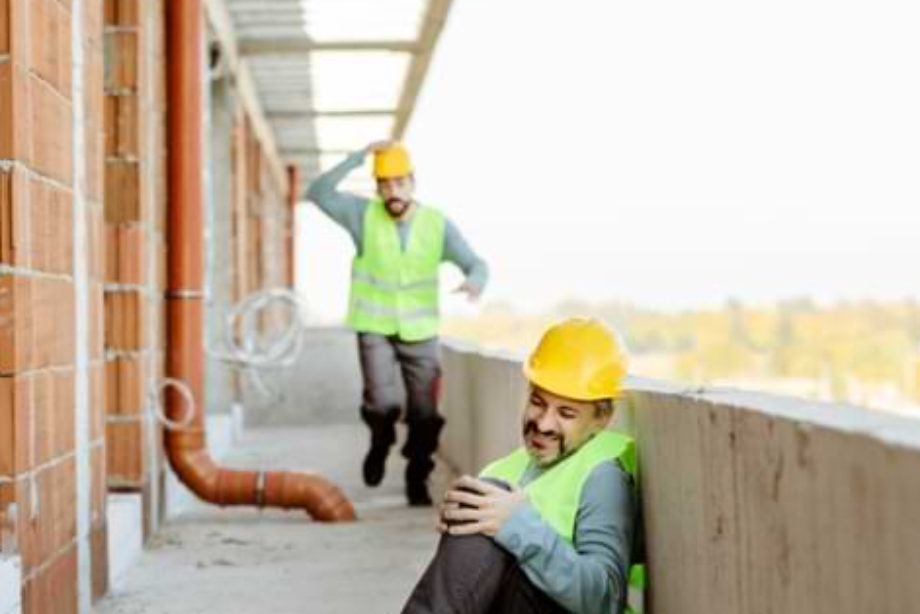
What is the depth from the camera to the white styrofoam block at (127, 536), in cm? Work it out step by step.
Edge pixels: (121, 493), (123, 591)
True span across the view ≈ 40.4 cm
Apparent span = √((123 - 121)² + (591 - 493)²) = 98 px
Focal length ≈ 2090 px
Distance = focal length · true span / apparent span = 2090 · 40.4 / 98 = 861.6 cm
